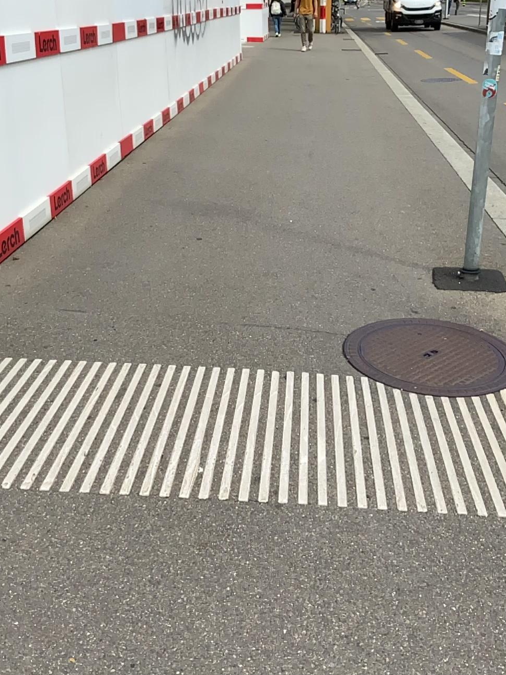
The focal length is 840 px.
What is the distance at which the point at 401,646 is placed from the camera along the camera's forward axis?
2031mm

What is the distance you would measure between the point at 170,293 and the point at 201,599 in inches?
86.3

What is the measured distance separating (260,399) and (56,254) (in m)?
1.98

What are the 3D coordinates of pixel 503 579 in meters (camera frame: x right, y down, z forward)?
(0.67, 0.65, 2.26)

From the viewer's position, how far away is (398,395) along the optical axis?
3260mm

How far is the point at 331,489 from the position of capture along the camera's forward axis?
8.70 ft

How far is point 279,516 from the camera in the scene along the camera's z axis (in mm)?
2519

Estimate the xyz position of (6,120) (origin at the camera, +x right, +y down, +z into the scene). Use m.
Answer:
(-1.34, -1.17, 4.52)

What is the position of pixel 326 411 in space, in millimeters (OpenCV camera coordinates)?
(276, 271, 3118)

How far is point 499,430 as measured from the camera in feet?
9.86

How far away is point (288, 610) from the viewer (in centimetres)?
214

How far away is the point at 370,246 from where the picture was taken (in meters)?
4.82

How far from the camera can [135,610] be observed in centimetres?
213

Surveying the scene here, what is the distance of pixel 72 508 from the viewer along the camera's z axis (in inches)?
99.8

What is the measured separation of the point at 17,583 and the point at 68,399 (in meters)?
1.02
